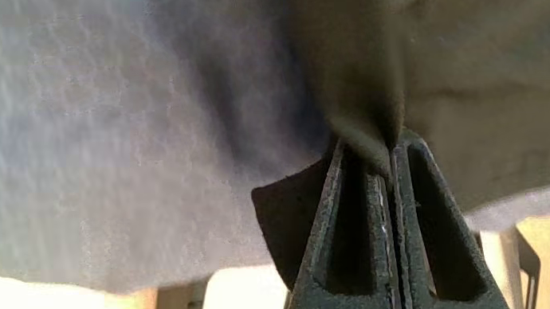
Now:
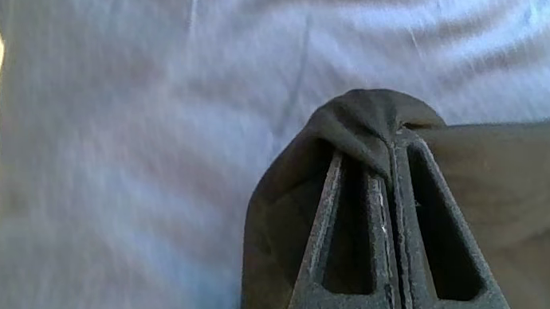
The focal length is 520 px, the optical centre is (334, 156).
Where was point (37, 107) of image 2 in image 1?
out of view
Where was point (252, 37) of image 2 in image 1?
out of view
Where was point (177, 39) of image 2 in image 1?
out of view
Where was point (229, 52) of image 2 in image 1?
out of view
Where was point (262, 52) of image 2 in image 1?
out of view
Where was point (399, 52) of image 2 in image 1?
out of view
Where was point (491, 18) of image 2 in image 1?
out of view
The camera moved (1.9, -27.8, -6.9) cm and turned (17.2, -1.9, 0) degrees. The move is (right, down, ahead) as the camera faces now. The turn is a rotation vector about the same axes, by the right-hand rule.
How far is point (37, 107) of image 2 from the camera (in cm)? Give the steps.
Match in image 1: out of view, so can't triangulate
Depth by eye ≈ 20.3 cm
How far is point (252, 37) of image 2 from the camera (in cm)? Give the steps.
Match in image 1: out of view, so can't triangulate
Depth by eye ≈ 22.0 cm
